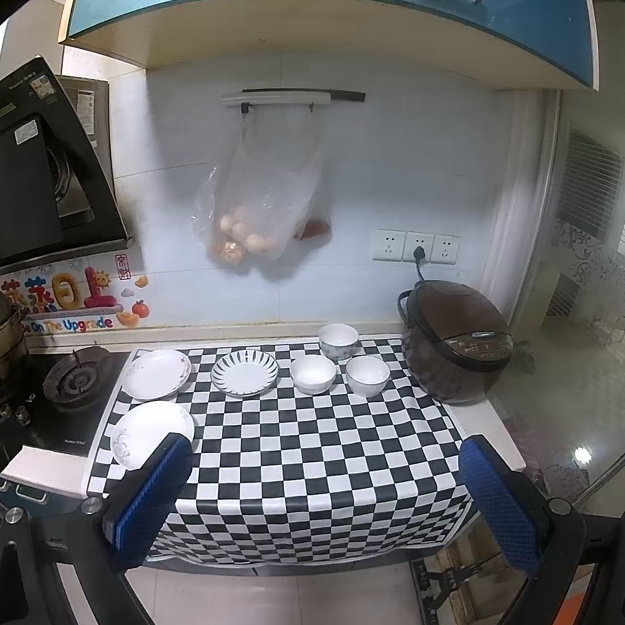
Which direction, right or left, would a robot push the plain white bowl at (314, 372) to get it to the burner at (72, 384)? Left
Is the plain white bowl at (314, 372) less than 10 in wide from edge to edge? Yes
